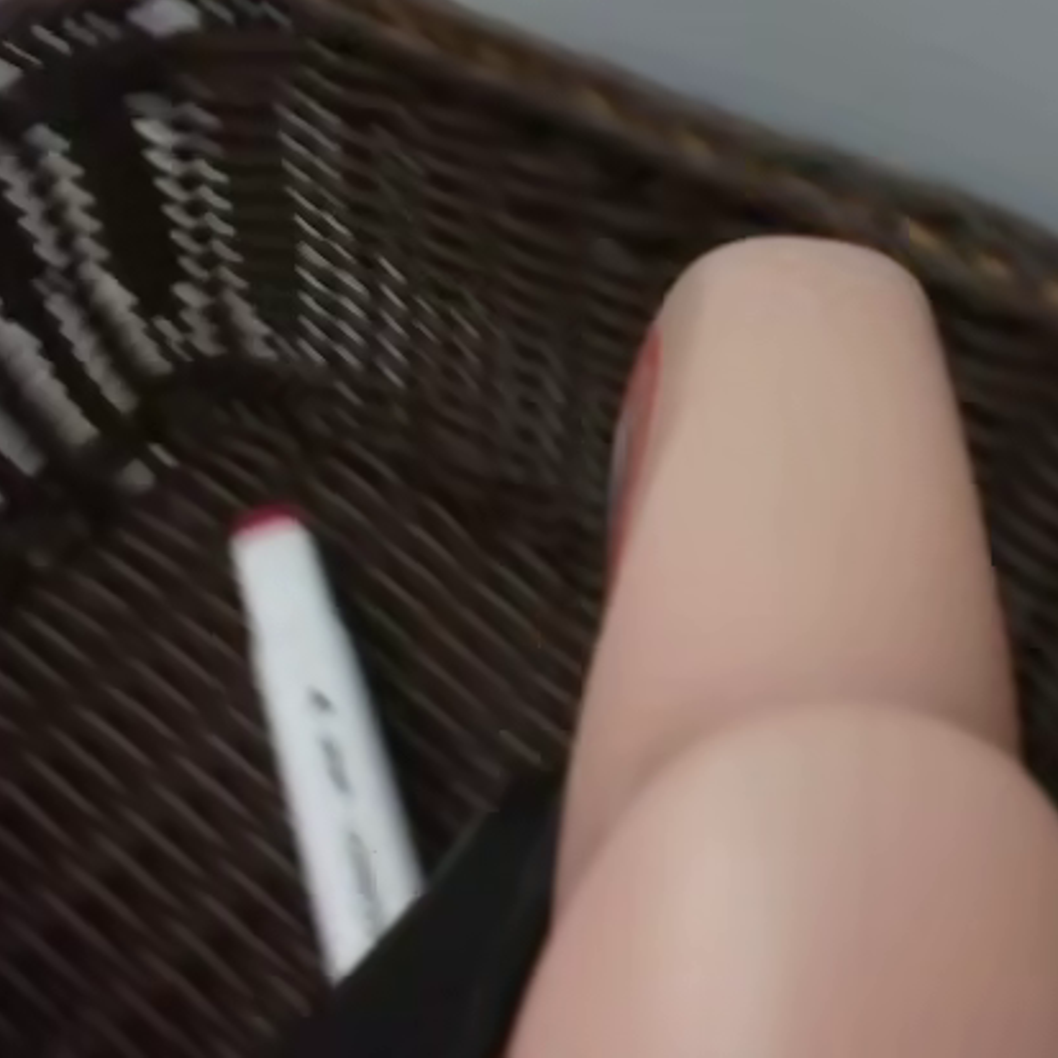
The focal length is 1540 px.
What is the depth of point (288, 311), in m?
0.30
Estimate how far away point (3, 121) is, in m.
0.26
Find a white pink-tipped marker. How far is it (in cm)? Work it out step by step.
Location: (321, 739)
Edges: (275, 756), (379, 731)
Size in pixels = sqrt((379 - 275)^2 + (756 - 731)^2) = 107 px
Actual size ≈ 1.7 cm
Depth = focal length * actual size / size in pixels = 1540 * 1.7 / 107 = 24.5 cm
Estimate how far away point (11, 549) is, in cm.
28.2
